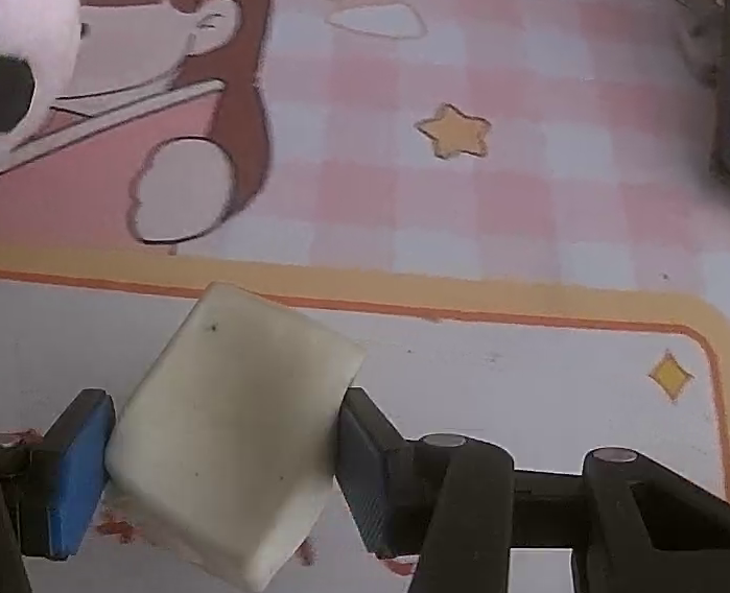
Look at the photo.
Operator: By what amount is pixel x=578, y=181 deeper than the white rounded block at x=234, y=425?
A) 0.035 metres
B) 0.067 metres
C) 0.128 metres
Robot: C)
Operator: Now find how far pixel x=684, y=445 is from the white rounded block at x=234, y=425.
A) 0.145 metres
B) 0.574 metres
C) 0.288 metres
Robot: A)
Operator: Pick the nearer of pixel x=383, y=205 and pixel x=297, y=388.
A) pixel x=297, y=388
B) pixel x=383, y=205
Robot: A)
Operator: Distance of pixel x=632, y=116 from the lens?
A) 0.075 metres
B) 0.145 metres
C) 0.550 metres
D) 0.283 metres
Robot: D)
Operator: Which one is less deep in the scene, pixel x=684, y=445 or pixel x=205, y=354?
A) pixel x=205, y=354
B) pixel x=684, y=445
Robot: A)
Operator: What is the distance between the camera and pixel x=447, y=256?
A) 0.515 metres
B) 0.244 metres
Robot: B)
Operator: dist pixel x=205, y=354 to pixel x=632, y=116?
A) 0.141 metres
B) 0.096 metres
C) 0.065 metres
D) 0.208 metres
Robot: D)
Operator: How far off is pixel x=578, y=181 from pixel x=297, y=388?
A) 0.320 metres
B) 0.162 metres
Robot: B)
